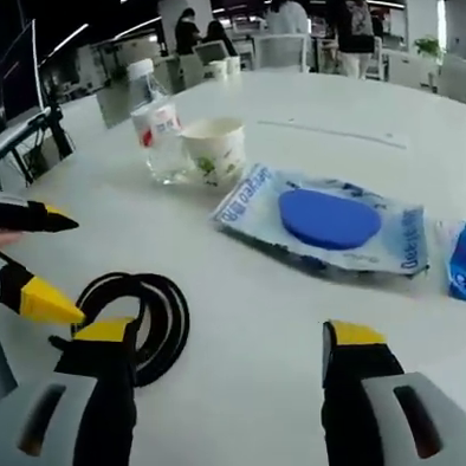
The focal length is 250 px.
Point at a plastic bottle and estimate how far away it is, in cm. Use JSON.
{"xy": [150, 103], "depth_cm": 27.8}
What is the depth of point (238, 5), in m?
2.520
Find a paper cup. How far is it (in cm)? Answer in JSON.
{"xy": [213, 141], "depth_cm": 25.8}
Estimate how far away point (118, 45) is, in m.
4.135
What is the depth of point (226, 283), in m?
0.212
